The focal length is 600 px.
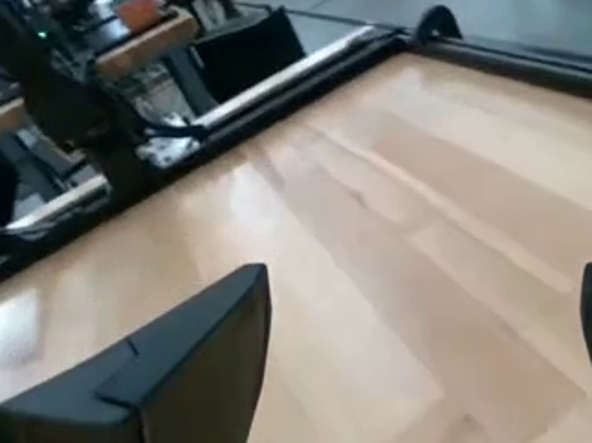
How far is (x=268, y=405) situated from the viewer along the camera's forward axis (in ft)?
1.113

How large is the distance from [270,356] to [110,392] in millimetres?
316

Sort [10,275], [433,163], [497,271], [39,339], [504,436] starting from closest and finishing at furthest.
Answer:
1. [504,436]
2. [497,271]
3. [433,163]
4. [39,339]
5. [10,275]

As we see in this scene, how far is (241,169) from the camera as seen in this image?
0.648 m

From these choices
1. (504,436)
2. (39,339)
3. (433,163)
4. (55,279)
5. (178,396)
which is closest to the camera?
(178,396)

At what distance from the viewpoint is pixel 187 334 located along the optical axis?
0.078 metres

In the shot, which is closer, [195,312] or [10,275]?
[195,312]

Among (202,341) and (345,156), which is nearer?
(202,341)

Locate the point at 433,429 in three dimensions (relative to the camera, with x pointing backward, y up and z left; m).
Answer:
(-0.276, -0.098, -0.065)

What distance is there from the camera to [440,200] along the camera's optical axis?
16.99 inches

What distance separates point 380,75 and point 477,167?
11.90 inches

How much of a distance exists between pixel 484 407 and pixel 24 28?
532 mm

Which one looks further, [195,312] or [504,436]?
[504,436]

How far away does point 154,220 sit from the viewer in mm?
635

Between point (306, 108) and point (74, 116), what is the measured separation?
10.14 inches

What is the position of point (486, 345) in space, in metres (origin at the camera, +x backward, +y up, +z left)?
(-0.302, -0.064, -0.100)

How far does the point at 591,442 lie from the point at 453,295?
0.122 m

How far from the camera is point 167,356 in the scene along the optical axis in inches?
2.85

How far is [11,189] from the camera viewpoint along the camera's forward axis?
2.167m

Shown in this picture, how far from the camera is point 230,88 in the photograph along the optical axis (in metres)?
2.637

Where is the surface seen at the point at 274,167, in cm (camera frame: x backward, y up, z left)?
(-61.6, 5.6, 2.1)

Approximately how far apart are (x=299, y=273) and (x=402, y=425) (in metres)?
0.167

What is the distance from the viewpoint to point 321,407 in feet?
1.048
